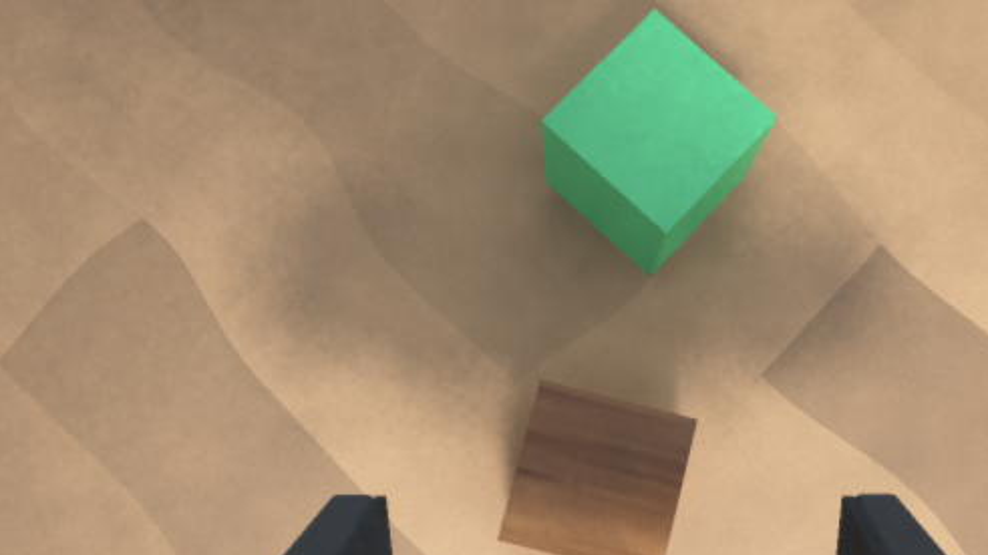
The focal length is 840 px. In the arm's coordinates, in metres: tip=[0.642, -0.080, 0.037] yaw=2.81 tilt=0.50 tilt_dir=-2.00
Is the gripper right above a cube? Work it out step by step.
Cube: pixel (598, 479)
Going straight down, the gripper lands at: (606, 535)
Error right in the image ≈ -0.001 m
Error up in the image ≈ 0.010 m
Image right, in the arm's axes = (cos(yaw), sin(yaw)) = (cos(2.81), sin(2.81)) = (-0.946, 0.326)
Image up, in the arm's axes = (-sin(yaw), cos(yaw)) = (-0.326, -0.946)
Move = error right × image right + error up × image up = -0.001 × (-0.946, 0.326) + 0.010 × (-0.326, -0.946) = (-0.002, -0.010) m
Goal = tip + move = (0.642, -0.080) + (-0.002, -0.010) = (0.640, -0.090) m
Distance to move = √((-0.002)² + (-0.010)²) = 0.010 m
Lined up (within 0.02 m)? 0.010 < 0.02, so yes
